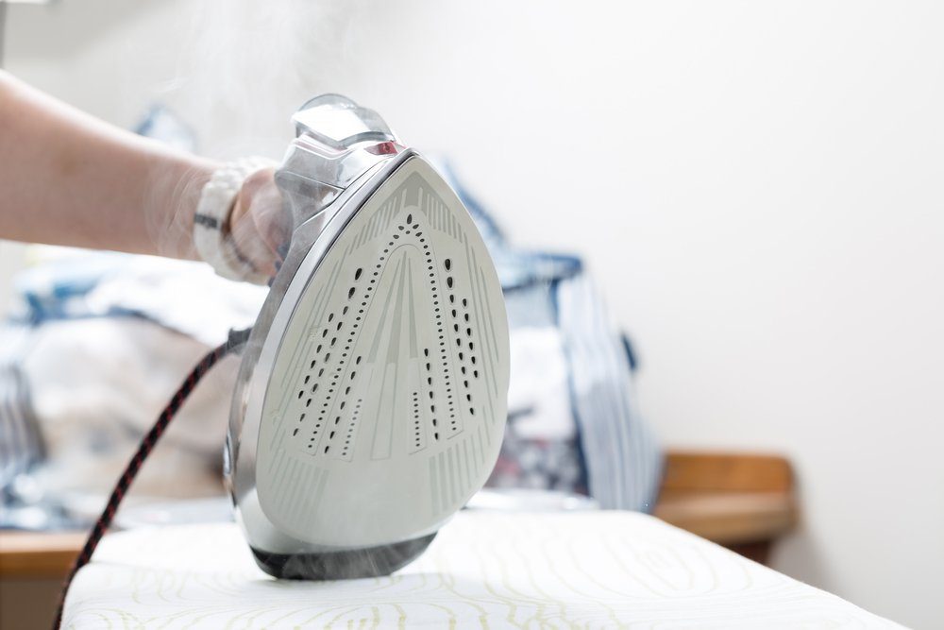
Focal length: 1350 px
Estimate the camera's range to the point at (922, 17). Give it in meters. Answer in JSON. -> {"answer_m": 1.158}
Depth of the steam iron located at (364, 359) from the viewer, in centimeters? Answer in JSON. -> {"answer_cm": 78.6}
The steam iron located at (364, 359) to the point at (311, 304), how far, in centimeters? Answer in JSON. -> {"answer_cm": 5.0}
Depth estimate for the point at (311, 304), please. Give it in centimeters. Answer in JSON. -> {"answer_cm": 76.0}
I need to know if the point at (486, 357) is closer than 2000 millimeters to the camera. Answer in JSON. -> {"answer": true}
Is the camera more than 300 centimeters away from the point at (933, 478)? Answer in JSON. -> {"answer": false}
